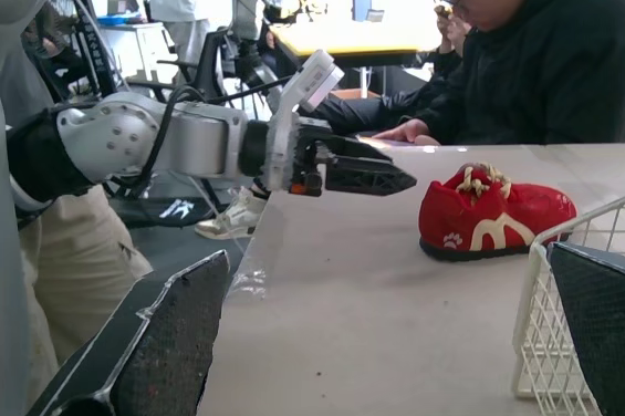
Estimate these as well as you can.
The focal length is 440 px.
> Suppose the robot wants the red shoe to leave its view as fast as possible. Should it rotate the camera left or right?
left
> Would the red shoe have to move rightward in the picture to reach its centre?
no
